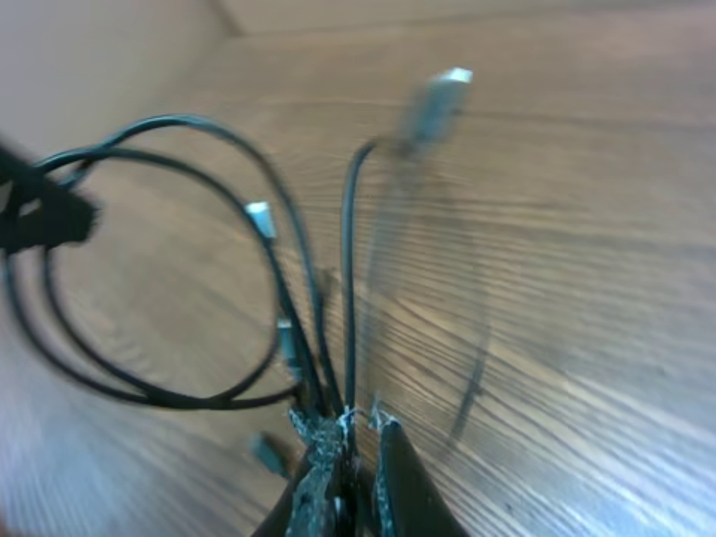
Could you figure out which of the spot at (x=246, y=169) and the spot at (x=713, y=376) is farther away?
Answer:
spot at (x=246, y=169)
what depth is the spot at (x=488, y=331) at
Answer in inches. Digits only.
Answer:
13
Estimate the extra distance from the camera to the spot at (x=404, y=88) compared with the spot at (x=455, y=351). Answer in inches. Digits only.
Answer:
9
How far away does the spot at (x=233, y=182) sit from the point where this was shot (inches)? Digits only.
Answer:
24
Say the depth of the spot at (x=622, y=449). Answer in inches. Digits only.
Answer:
10
